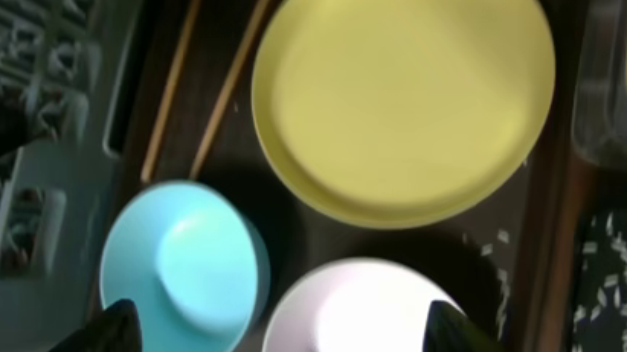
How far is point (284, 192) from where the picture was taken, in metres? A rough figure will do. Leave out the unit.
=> 0.35
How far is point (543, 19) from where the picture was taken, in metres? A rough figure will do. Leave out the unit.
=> 0.29
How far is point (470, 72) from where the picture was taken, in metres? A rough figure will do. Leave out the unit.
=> 0.31
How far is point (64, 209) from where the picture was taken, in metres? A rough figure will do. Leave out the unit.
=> 0.34
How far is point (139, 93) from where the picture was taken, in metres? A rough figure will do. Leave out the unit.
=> 0.39
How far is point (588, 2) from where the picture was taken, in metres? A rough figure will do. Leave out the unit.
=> 0.30
